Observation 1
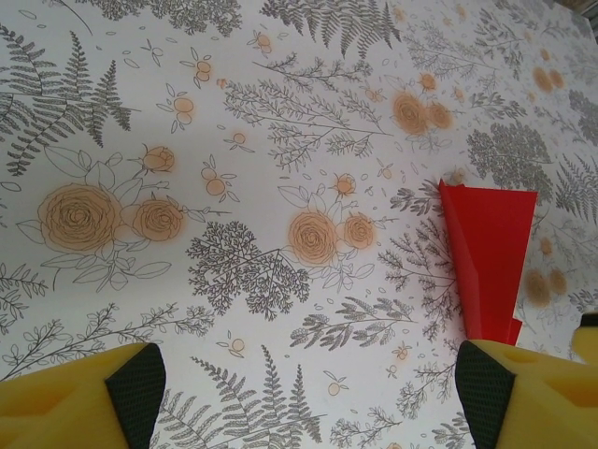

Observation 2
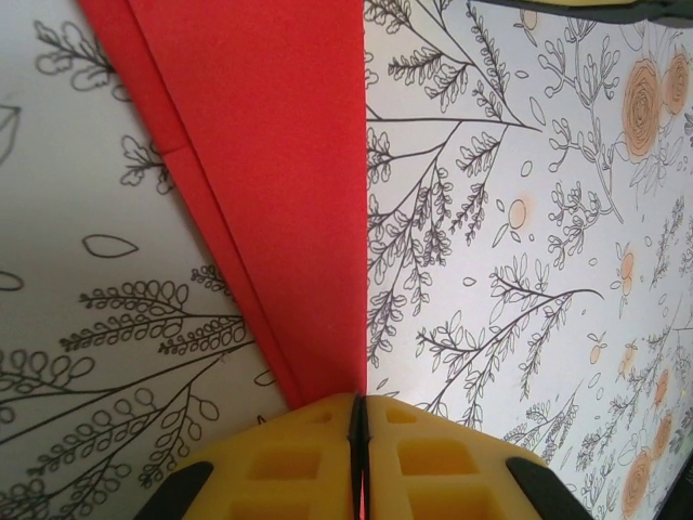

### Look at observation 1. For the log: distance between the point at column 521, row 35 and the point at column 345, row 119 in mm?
375

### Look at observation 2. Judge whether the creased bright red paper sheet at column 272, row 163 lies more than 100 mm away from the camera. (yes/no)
no

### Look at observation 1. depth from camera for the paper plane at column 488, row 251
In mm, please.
299

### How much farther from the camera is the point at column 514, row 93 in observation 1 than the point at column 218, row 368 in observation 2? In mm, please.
378

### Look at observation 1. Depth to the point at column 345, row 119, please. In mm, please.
312

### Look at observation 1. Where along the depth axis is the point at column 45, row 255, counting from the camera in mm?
190

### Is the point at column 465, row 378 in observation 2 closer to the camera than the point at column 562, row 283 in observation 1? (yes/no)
yes

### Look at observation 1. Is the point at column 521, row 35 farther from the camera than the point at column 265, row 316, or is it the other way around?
point at column 521, row 35

